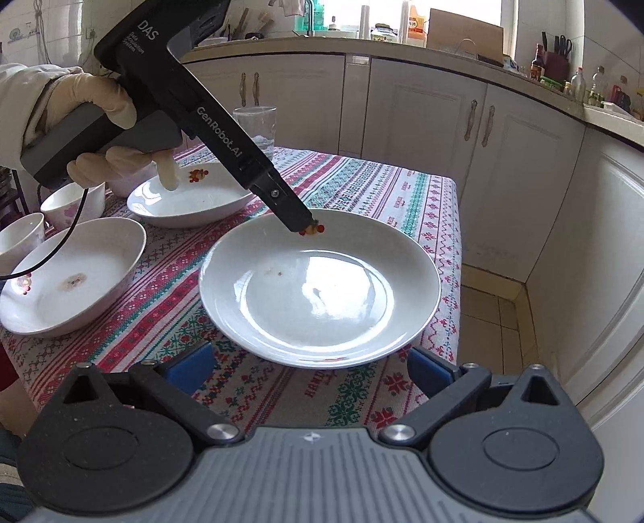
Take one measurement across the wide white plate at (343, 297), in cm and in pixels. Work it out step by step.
Real size ≈ 16.7 cm
Edge pixels: (199, 289), (440, 289)
Apparent size = 440 - 199 = 241 px
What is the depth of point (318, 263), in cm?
27.0
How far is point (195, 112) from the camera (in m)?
0.125
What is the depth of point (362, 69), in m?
0.802
